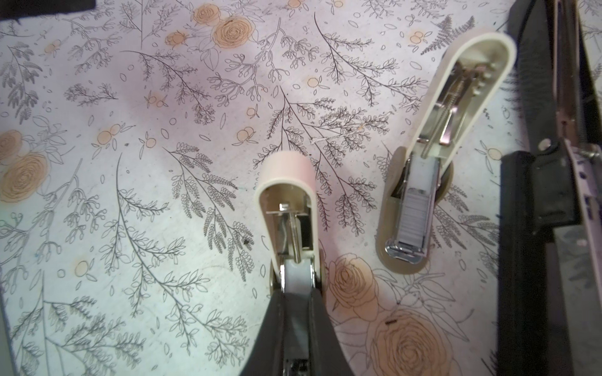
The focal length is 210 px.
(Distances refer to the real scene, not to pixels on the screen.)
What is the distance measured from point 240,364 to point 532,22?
280mm

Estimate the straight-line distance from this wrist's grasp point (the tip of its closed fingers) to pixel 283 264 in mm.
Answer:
17

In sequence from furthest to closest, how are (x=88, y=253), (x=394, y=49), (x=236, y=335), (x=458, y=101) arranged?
(x=394, y=49) → (x=88, y=253) → (x=236, y=335) → (x=458, y=101)

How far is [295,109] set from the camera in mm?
164

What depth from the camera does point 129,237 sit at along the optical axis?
5.57 inches

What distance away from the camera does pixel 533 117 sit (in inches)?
5.03

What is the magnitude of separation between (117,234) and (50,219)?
5.6 cm

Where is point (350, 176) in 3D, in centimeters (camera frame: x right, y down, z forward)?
(3.6, -0.4, 14.2)

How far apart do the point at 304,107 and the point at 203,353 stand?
0.161 meters

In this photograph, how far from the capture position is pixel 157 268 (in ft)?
0.438

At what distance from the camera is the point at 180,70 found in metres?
0.188

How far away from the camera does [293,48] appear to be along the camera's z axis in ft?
0.609

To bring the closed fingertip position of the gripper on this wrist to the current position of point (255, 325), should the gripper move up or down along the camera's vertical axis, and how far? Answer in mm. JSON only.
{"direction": "down", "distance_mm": 25}

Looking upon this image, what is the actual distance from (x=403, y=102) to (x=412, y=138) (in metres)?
0.060

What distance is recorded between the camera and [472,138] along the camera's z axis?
144mm

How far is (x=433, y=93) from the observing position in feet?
0.318

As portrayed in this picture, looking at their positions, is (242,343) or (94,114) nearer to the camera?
(242,343)

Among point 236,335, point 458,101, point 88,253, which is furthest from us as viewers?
point 88,253

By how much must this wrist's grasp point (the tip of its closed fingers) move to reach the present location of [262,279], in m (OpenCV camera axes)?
(-0.020, 0.004, 0.031)

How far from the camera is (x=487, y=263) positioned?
11.8cm

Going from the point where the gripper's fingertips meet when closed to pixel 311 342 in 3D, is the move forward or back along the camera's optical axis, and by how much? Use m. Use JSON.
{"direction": "back", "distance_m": 0.024}

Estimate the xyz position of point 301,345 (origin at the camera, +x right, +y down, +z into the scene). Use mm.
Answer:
(2, 63, 87)

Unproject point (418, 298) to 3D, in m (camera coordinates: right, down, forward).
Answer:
(0.066, 0.060, 0.116)

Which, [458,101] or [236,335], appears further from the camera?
[236,335]

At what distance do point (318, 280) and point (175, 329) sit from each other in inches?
3.52

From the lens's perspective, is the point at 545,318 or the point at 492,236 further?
the point at 492,236

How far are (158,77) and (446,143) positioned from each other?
227mm
